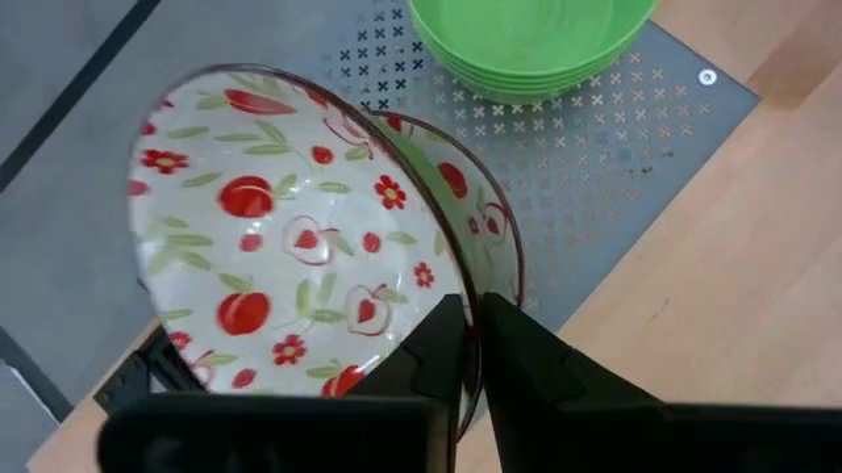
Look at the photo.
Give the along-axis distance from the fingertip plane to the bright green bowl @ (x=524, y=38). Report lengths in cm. 14.7cm.
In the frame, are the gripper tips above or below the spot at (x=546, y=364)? Above.
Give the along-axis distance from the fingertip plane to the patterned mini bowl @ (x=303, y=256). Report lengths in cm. 4.6cm.
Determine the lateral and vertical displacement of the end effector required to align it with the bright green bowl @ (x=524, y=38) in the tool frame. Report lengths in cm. 4.1cm to the right, 7.9cm up.
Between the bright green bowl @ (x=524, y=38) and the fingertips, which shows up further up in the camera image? The bright green bowl @ (x=524, y=38).
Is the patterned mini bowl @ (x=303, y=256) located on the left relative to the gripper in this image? Yes.
